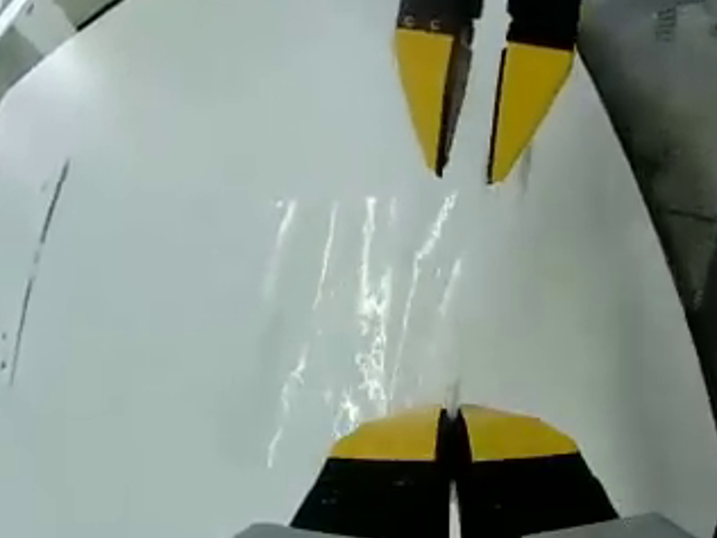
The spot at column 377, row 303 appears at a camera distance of 27.4 centimetres.
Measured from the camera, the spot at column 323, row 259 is 30.2 centimetres away.
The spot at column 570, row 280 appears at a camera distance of 23.0 centimetres.
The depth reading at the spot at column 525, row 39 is 13.0 centimetres.
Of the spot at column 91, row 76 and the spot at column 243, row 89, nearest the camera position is the spot at column 243, row 89.
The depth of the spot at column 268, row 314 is 30.3 centimetres.
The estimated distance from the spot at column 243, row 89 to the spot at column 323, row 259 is 22.0 centimetres.
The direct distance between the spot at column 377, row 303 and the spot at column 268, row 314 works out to 7.5 centimetres.
